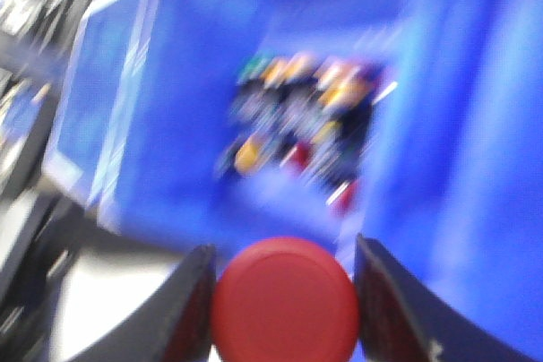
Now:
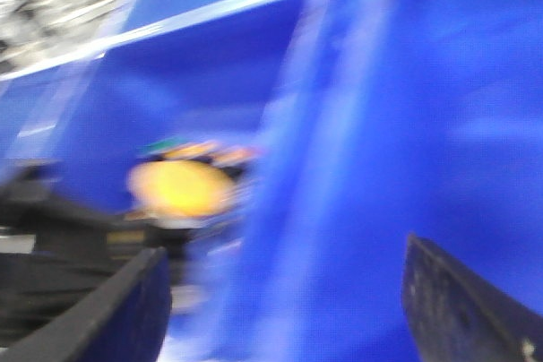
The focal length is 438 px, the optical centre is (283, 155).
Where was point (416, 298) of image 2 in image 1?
on the gripper
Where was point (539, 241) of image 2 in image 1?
out of view
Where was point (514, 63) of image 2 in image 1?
out of view
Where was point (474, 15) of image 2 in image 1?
out of view
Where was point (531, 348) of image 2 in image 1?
on the gripper
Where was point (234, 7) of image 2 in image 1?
out of view
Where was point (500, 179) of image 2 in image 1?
out of view
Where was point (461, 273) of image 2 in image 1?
on the gripper
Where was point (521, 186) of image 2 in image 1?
out of view
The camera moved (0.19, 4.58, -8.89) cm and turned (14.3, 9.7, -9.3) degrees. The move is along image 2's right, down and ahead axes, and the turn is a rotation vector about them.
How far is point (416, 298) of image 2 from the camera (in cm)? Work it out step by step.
Same point in image 1: it moves with the camera, so can't triangulate
Estimated depth ≈ 10.8 cm
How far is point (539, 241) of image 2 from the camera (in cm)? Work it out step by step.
Same point in image 1: out of view, so can't triangulate
Estimated depth ≈ 30.7 cm
